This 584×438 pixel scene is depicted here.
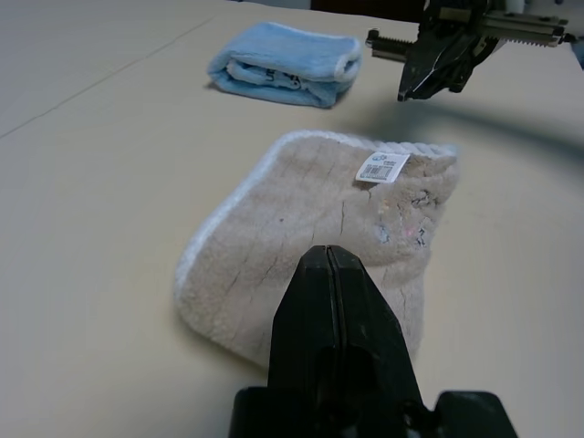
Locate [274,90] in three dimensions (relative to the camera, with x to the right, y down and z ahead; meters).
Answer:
(-0.020, -0.147, 0.406)

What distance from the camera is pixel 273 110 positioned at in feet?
1.302

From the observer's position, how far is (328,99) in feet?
1.280

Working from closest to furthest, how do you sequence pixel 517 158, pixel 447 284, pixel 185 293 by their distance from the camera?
1. pixel 185 293
2. pixel 447 284
3. pixel 517 158

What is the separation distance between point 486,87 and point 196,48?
39.7cm

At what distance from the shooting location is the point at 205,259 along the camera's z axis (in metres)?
0.183

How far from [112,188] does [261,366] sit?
20.6 centimetres

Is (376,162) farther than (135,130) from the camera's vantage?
No

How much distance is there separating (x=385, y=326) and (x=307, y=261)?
0.097 feet

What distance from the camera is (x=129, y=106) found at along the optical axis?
0.403 metres

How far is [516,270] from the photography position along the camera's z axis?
0.247 m

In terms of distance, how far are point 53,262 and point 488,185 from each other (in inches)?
13.66

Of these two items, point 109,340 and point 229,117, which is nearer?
point 109,340

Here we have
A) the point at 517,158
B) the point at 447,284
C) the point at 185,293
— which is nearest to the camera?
the point at 185,293

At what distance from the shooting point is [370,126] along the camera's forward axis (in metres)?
0.375

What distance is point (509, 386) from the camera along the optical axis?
193 mm

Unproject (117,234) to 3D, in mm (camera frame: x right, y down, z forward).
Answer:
(-130, 10, 267)

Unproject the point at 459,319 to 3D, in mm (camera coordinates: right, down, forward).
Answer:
(103, 61, 220)

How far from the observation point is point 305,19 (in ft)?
2.019

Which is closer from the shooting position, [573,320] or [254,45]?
[573,320]

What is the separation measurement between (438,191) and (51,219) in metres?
0.285

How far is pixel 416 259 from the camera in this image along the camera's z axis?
0.628 feet

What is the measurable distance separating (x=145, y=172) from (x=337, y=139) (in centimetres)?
17.3
